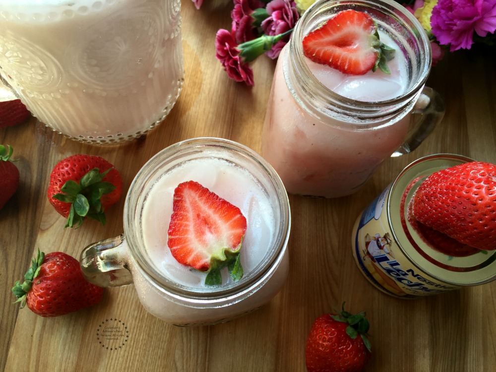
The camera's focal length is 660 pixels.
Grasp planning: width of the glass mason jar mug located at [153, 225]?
Around 0.10 m.
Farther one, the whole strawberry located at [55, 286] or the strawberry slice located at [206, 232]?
The whole strawberry.
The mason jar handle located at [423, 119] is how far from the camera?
Around 0.36 m.
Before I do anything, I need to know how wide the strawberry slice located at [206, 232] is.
Around 0.04 m.
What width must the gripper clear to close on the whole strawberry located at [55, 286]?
Around 0.03 m.
